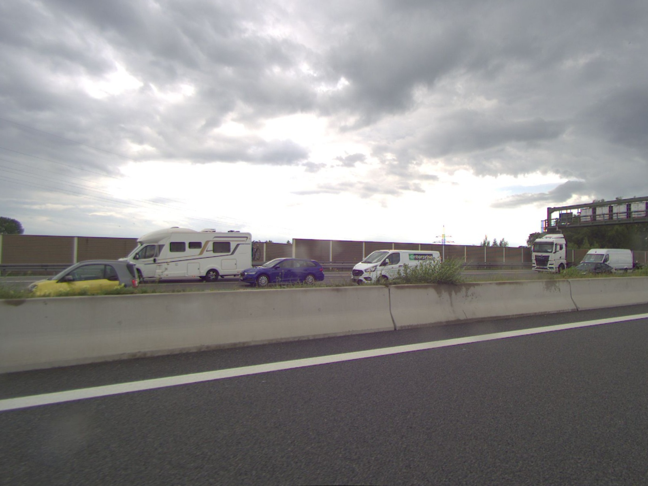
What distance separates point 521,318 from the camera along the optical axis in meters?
8.44

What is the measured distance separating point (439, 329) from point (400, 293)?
994 millimetres

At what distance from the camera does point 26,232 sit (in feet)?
112

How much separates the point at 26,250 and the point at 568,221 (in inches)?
2320

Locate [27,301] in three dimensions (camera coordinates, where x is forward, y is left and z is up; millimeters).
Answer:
(5035, 3605, -689)

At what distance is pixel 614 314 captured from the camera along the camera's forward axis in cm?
911

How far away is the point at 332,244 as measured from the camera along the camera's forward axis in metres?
39.0

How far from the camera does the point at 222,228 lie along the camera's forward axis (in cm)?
2516

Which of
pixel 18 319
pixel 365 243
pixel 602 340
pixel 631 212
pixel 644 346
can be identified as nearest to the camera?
pixel 18 319

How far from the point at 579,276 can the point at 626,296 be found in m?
2.42

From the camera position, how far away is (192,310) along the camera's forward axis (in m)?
5.91

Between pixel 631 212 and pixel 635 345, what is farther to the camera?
pixel 631 212

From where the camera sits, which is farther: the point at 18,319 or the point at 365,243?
the point at 365,243

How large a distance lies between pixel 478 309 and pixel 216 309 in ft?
18.4

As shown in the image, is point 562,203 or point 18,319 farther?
point 562,203

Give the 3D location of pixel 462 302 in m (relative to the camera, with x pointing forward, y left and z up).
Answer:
(8.44, -2.98, -1.22)

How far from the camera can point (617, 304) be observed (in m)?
10.7

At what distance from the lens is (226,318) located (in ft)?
20.0

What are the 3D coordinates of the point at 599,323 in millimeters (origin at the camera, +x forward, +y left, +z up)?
(7960, -5689, -1604)

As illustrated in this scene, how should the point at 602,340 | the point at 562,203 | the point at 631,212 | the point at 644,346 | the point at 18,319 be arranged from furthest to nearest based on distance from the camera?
the point at 562,203 > the point at 631,212 > the point at 602,340 > the point at 644,346 > the point at 18,319

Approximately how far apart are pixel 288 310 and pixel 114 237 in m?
36.2

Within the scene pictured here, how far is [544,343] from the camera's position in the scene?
6.25 m

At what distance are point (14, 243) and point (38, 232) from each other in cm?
176
